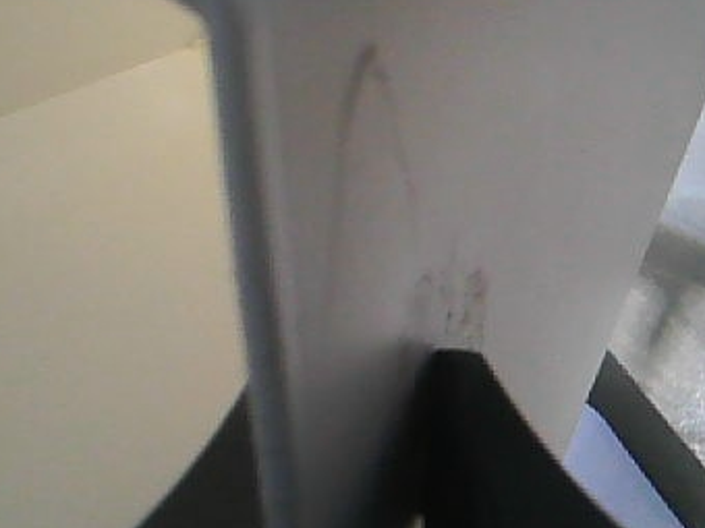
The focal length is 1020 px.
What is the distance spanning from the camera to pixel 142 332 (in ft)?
1.148

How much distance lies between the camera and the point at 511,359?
162 mm

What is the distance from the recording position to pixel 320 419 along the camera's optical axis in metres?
0.090

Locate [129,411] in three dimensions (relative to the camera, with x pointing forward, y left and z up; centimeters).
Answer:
(31.6, 6.7, -4.4)

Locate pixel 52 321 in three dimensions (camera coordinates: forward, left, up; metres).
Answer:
(0.338, 0.097, -0.019)

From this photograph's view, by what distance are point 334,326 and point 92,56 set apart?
0.417 m

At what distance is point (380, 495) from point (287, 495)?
2.6 cm

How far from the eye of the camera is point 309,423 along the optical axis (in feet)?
0.286

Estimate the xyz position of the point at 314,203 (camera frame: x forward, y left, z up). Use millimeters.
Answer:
(82, 3, 5)

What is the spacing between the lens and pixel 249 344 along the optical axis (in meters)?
0.083

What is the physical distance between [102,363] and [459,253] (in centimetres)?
22.7

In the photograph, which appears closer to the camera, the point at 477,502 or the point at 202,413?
the point at 477,502

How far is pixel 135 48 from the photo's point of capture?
19.80 inches

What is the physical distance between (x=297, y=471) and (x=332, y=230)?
0.065ft

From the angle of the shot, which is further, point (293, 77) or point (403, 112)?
point (403, 112)

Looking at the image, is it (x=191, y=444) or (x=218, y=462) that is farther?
(x=191, y=444)

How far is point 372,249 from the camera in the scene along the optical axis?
9.7 centimetres

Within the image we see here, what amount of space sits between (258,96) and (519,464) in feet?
0.154

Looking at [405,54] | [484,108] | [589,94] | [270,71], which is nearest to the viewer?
[270,71]

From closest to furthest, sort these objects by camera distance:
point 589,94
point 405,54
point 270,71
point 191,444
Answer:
1. point 270,71
2. point 405,54
3. point 589,94
4. point 191,444

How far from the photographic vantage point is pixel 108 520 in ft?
0.902

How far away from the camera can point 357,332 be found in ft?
0.319

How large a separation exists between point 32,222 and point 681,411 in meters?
0.494
